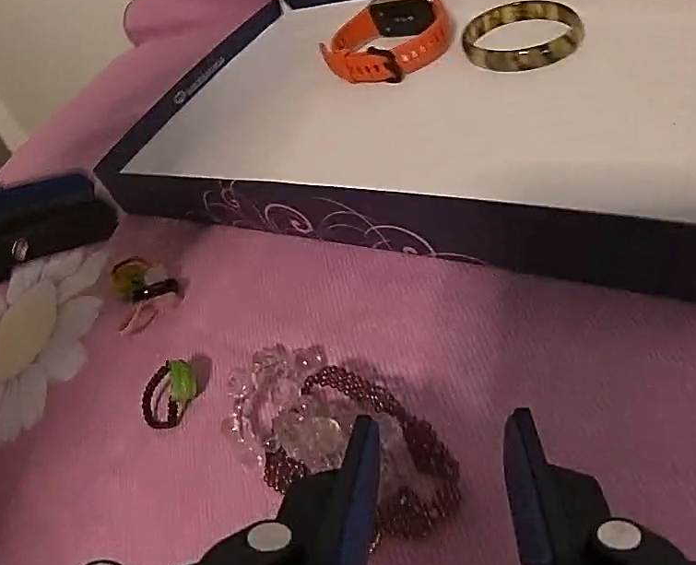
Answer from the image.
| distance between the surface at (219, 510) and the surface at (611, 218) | 13.9 centimeters |
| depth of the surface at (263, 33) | 35.7 centimeters |
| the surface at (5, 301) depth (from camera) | 30.5 centimeters |
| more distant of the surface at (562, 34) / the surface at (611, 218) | The surface at (562, 34) |
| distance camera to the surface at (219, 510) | 15.9 centimeters |
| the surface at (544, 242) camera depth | 15.1 centimeters |
